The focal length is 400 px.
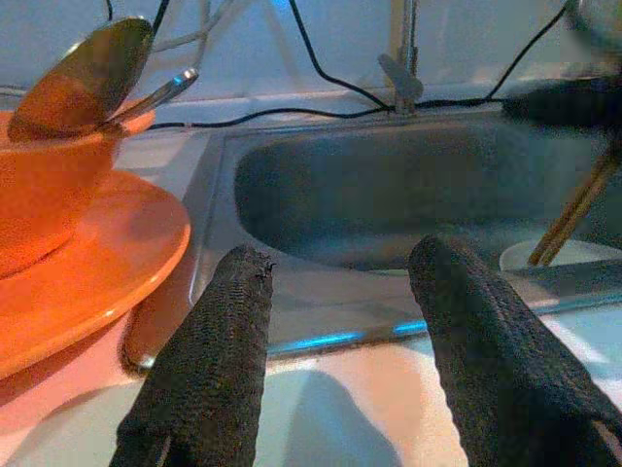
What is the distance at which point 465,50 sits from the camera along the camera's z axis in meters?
0.566

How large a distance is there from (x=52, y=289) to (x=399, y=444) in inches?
5.84

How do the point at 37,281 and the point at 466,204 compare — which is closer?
the point at 37,281

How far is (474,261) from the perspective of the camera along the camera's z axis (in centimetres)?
8.8

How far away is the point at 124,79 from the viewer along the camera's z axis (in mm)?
137

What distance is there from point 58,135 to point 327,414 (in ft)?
0.428

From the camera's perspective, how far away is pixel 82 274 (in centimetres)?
17.3

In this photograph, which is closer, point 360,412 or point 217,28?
point 360,412

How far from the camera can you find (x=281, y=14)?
492 mm

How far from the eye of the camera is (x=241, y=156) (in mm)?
408

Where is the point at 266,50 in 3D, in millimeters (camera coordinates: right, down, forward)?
(-63, -242, 513)

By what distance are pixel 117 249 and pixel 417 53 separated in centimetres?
45.9

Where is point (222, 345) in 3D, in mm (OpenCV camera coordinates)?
(-16, 19, 68)

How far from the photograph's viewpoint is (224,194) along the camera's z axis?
293mm

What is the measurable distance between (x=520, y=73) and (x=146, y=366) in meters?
0.662

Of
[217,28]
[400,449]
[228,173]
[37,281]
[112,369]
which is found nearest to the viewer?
[400,449]

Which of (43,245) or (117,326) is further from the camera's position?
(43,245)

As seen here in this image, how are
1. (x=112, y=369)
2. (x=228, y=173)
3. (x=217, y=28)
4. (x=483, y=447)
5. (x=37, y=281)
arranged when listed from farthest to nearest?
(x=217, y=28), (x=228, y=173), (x=37, y=281), (x=112, y=369), (x=483, y=447)

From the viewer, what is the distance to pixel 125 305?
0.134 m

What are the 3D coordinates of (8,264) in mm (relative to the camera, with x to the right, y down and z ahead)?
(-131, 13, 167)

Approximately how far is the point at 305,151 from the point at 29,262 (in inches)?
13.56

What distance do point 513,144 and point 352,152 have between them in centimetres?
21.6

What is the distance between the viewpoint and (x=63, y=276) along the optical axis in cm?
17.3
